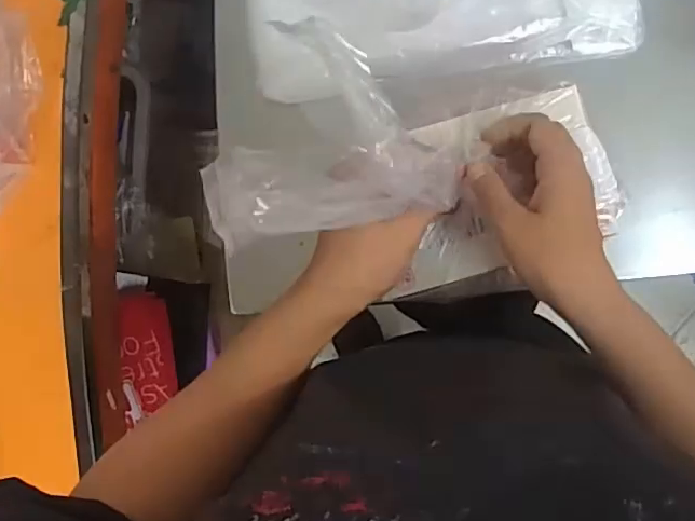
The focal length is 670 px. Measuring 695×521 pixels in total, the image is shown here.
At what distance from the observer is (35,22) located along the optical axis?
536 millimetres

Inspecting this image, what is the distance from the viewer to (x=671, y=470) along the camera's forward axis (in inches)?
9.13

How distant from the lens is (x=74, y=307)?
1.797ft

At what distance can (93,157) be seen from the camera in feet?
1.875

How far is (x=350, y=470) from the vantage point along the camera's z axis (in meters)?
0.258

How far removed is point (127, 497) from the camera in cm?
32.9

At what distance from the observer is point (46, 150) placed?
1.764ft

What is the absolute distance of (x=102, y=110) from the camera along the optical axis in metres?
0.580

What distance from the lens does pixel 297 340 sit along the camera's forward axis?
38.3 centimetres
